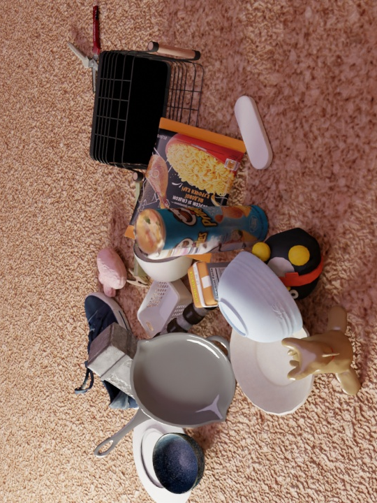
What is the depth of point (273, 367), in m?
1.044
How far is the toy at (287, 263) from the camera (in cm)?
98.2
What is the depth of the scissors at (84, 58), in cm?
150.3
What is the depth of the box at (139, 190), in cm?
130.0
